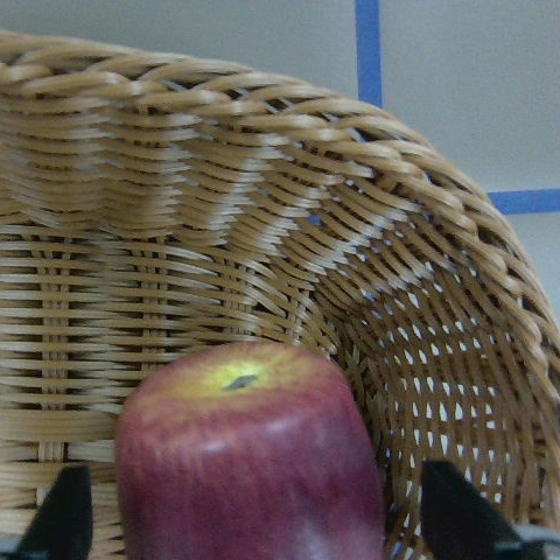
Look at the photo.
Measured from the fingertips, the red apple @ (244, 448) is 2.4 cm away.
